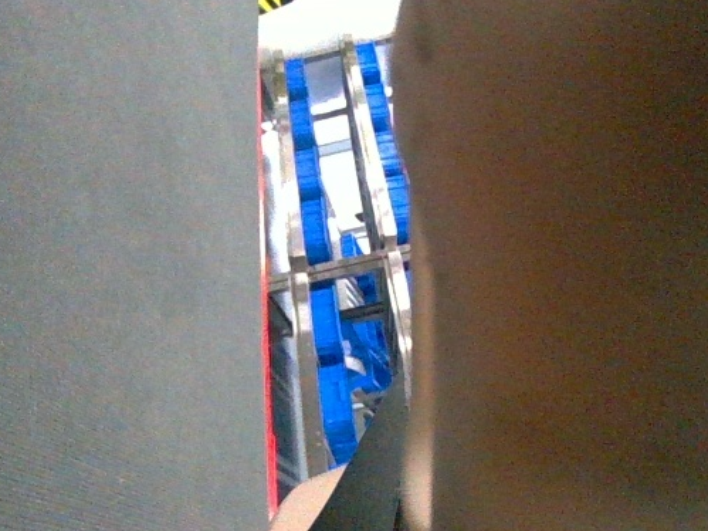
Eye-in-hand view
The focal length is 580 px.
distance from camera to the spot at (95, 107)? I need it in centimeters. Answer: 43.9 cm
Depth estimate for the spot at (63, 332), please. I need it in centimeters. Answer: 34.0 cm
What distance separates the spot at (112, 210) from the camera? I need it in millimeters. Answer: 430 mm
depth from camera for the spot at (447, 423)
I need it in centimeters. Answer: 6.0 cm
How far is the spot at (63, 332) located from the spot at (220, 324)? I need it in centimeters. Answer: 25.1 cm
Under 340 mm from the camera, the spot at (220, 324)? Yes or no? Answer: no
